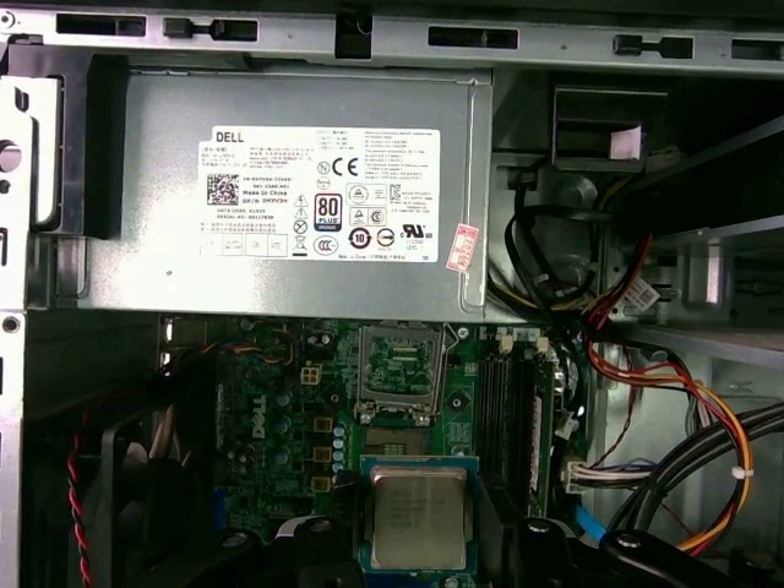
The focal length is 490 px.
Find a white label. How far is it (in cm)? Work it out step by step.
Position in the image: (288, 185)
Edges: (204, 191), (439, 196)
Apparent span = √((439 − 204)² + (196 − 191)²) = 235 px
Physical span ≈ 7.6 cm
Distance = focal length × physical span / apparent span = 490 × 7.6 / 235 = 15.8 cm
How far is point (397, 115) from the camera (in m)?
0.155
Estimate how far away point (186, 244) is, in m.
0.156
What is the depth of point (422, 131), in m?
0.155
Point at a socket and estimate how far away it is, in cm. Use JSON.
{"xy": [397, 366], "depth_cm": 29.9}
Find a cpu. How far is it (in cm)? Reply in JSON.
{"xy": [420, 513], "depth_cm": 15.0}
